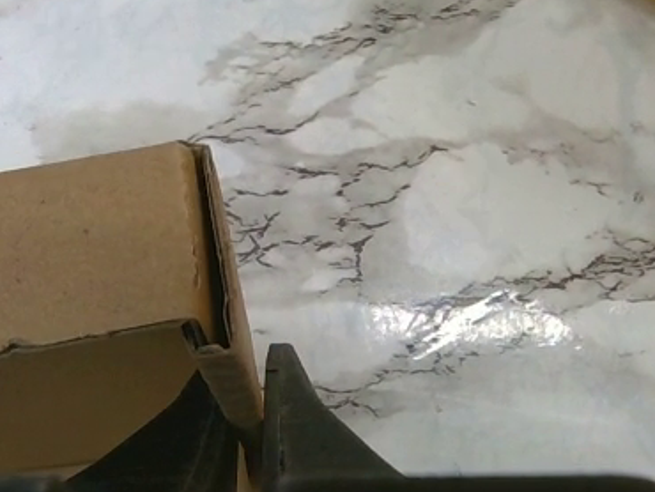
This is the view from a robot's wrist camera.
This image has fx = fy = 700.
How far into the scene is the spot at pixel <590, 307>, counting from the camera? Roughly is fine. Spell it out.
Two hundred seventeen millimetres.
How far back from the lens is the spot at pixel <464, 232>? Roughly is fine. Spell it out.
Two hundred nineteen millimetres.
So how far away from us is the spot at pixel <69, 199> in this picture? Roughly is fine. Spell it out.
Eighty-two millimetres.
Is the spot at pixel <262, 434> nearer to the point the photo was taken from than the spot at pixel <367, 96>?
Yes.
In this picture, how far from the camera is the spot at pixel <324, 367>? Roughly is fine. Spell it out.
Two hundred eleven millimetres.
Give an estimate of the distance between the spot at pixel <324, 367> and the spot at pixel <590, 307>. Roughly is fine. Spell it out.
Eighty-three millimetres.
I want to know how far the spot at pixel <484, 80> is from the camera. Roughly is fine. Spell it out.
Two hundred twenty-eight millimetres.
